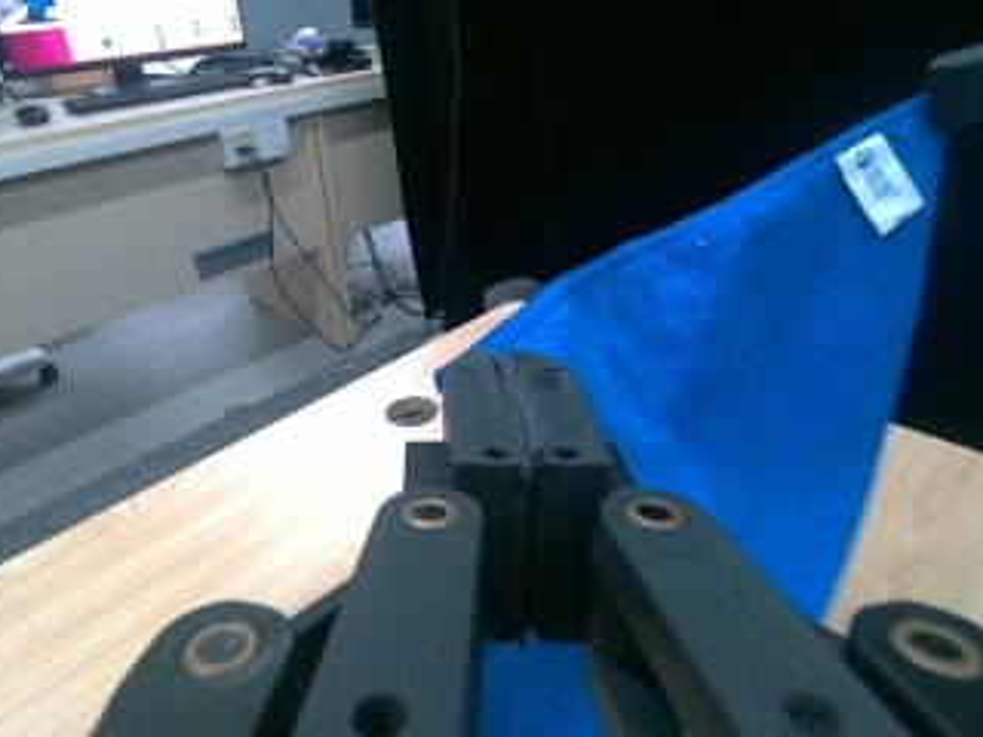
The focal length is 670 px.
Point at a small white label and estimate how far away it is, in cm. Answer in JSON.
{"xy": [880, 179], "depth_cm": 24.1}
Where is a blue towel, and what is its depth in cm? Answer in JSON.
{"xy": [748, 437], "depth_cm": 20.9}
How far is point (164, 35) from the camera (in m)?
1.583
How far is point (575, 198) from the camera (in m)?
1.631
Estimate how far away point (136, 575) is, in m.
0.472
